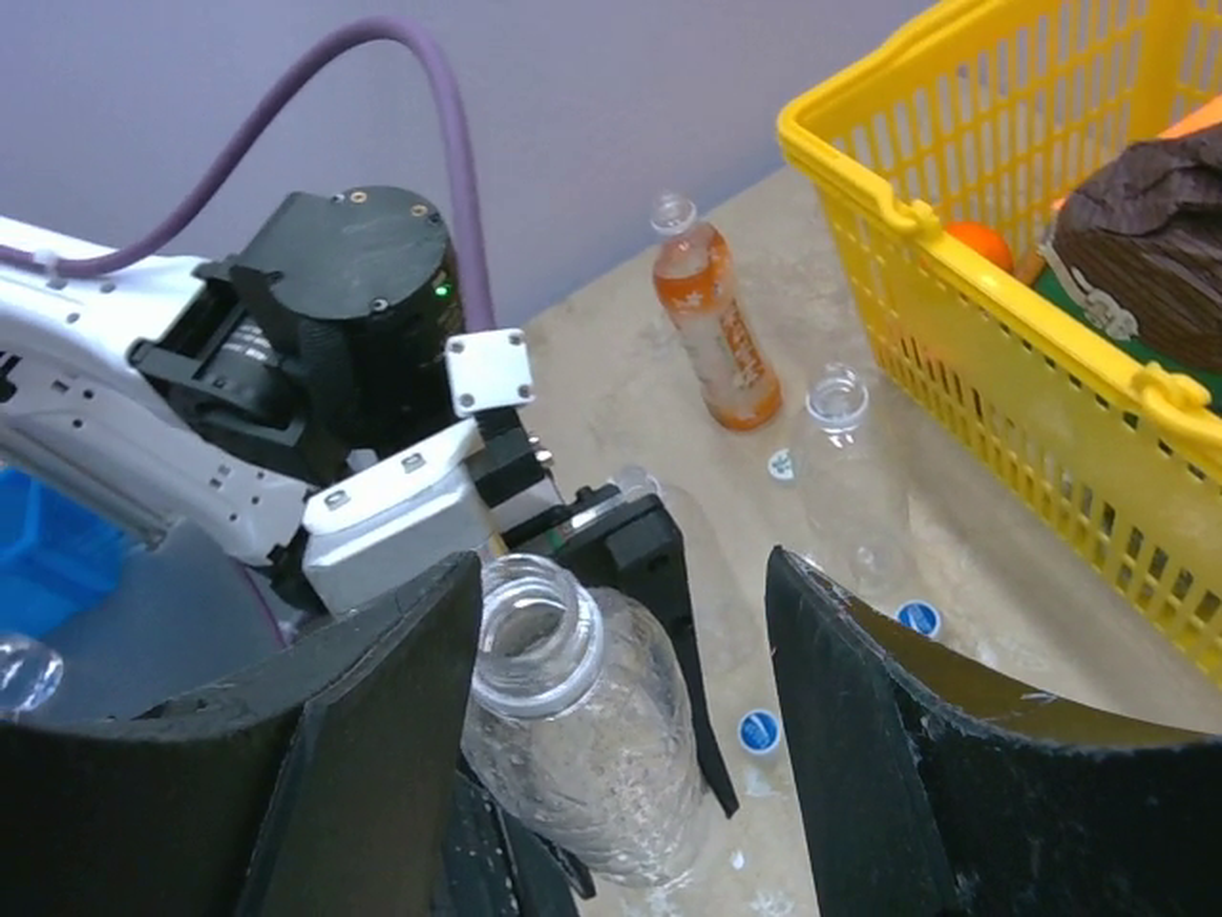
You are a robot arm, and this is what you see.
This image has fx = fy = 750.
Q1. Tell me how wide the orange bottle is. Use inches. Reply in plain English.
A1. In reality, the orange bottle is 1.9 inches wide.

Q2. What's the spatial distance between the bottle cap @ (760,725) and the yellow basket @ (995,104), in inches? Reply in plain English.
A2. The real-world distance between the bottle cap @ (760,725) and the yellow basket @ (995,104) is approximately 17.8 inches.

